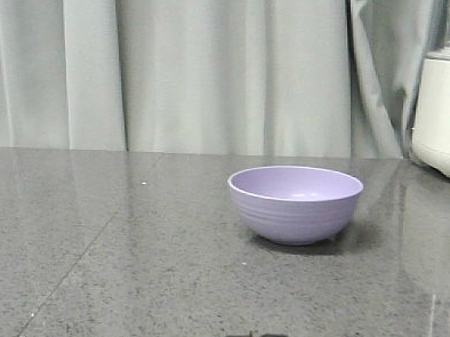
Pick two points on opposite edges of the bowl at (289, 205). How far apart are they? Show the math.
Real span ~ 11.2 cm
Edges: (236, 205), (355, 205)
Apparent span = 355 - 236 = 119 px
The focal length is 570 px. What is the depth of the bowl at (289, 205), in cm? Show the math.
Depth = focal length * real span / apparent span = 570 * 11.2 / 119 = 53.6 cm
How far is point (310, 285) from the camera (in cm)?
47.7
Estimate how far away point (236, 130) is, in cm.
96.4
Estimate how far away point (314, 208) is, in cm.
50.9
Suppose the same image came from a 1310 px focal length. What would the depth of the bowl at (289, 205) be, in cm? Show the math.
Depth = focal length * real span / apparent span = 1310 * 11.2 / 119 = 123.3 cm
